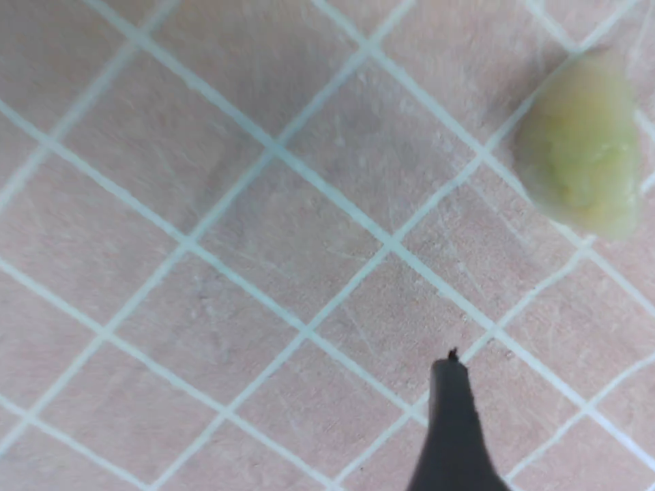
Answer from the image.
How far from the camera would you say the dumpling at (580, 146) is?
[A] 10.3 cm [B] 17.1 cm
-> [B] 17.1 cm
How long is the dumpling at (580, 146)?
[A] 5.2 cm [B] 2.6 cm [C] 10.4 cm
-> [A] 5.2 cm
